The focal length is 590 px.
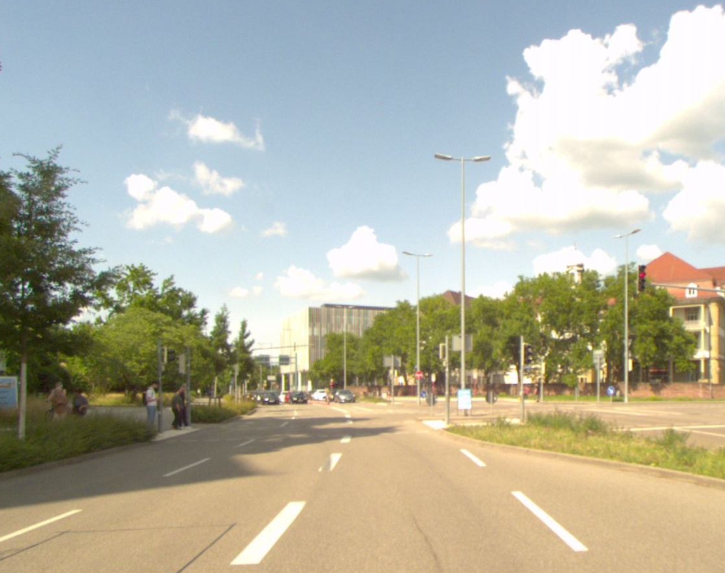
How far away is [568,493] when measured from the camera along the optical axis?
805 centimetres

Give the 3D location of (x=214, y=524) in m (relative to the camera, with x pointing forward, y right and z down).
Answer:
(7.42, -1.85, 3.04)

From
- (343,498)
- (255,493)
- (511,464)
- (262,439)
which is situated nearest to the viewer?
(343,498)

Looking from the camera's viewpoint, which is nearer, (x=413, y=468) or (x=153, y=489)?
(x=153, y=489)

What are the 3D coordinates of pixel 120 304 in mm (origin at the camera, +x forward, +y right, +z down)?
(67155, -24985, 2408)

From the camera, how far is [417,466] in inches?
467

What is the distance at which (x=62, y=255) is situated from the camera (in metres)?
15.5

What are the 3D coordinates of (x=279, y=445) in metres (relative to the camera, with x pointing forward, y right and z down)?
(17.45, -2.36, 4.74)

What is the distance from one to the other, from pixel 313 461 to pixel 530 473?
5.48 meters

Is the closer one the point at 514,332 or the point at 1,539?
the point at 1,539

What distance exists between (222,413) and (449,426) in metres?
12.1

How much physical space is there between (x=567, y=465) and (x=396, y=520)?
5202mm

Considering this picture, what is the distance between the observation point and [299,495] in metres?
9.18

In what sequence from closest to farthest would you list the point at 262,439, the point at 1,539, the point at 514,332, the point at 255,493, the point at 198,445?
the point at 1,539
the point at 255,493
the point at 198,445
the point at 262,439
the point at 514,332

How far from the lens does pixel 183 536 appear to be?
6.91 meters

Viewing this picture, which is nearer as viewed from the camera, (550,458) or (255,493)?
(255,493)

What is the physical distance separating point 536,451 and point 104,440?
35.6ft

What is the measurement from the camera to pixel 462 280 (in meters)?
27.8

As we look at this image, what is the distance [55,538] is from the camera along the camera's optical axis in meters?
7.20

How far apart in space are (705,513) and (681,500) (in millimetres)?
672

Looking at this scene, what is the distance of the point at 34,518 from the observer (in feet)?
27.6

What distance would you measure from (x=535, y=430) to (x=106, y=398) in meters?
45.5

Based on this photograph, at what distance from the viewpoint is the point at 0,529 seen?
306 inches
